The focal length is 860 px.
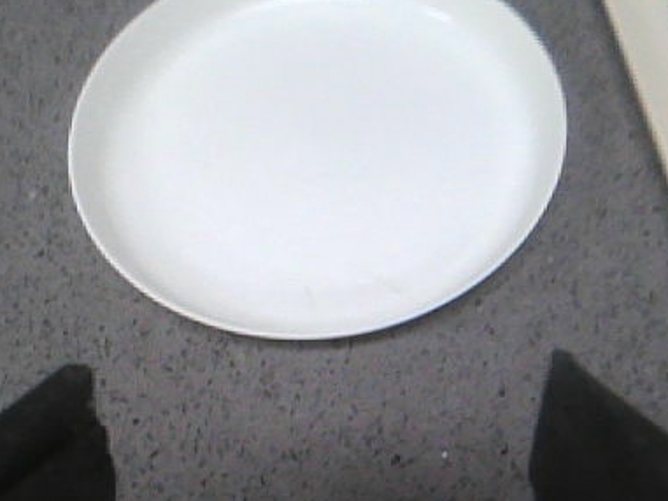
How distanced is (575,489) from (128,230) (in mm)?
244

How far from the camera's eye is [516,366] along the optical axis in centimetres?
28.6

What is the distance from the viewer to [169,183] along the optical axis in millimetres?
336

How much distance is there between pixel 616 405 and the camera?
3.91 inches

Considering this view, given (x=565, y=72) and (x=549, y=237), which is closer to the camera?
(x=549, y=237)

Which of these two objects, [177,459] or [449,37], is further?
[449,37]

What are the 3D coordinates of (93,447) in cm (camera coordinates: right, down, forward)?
(-2.8, 2.3, 10.1)

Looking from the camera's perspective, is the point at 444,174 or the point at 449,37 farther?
the point at 449,37

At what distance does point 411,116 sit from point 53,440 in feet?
0.882

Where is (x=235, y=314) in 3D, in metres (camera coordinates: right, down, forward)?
(-0.034, 0.022, 0.295)

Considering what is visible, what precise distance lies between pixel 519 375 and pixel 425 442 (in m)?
0.039

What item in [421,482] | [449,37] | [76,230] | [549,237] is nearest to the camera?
[421,482]

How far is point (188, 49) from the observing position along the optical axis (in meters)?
0.364

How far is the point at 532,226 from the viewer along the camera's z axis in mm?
313

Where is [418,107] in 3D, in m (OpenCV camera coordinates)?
(0.034, -0.058, 0.345)

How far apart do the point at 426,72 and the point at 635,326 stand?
13.4 cm

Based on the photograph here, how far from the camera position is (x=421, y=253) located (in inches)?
12.19

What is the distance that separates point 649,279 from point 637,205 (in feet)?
0.100

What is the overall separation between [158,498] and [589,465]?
7.96 inches

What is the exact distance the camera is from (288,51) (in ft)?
1.201

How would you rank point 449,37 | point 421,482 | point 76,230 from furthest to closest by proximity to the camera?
point 449,37
point 76,230
point 421,482

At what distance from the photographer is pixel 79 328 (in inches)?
12.15

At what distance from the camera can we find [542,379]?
28.3cm
